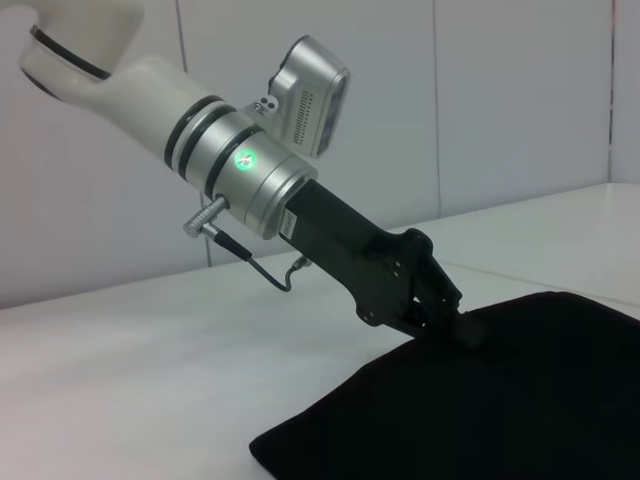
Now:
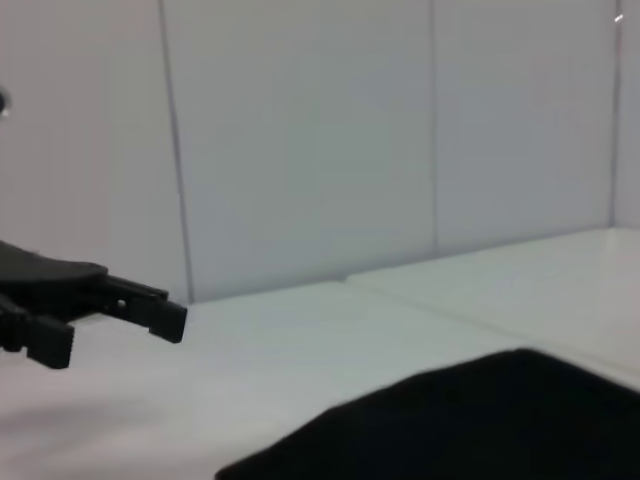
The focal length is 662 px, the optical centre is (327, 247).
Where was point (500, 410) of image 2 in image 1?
[512, 339]
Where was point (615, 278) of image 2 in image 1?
[613, 228]
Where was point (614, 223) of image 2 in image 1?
[612, 179]
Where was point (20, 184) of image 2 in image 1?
[46, 155]
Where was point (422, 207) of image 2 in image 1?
[426, 168]
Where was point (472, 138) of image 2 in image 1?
[473, 100]
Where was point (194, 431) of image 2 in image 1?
[234, 367]
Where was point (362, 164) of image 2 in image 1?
[367, 128]
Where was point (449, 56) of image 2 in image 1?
[449, 19]
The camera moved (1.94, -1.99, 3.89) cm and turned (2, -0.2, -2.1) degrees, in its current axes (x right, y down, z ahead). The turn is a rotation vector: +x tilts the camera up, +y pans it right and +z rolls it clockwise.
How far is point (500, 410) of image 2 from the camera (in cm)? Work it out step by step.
Same point in image 1: (512, 339)
Lens distortion: small
With the camera's turn undone = (512, 339) rotated by (-2, 0.2, 2.1) degrees = (512, 370)
Shift in y = 370 - 410 = -40 px
Pixels from centre = 370 - 247 = 123 px
Depth = (focal length * move down - pixels from centre * move ahead) / shift = (662 * (-1.99) - 123 * 3.89) / (-40) = (-1317.38 - 478.47) / (-40) = -1795.85 / (-40) = 44.9 cm
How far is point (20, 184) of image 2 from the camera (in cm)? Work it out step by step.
Same point in image 1: (46, 155)
Lens distortion: small
With the camera's turn undone = (46, 155) rotated by (-2, 0.2, 2.1) degrees = (53, 168)
Shift in x = 53 - 20 = 33 px
Pixels from centre = 53 - 327 = -274 px
Depth = (focal length * move right - pixels from centre * move ahead) / shift = (662 * 1.94 - (-274) * 3.89) / 33 = (1284.28 - (-1065.86)) / 33 = 2350.14 / 33 = 71.2 cm
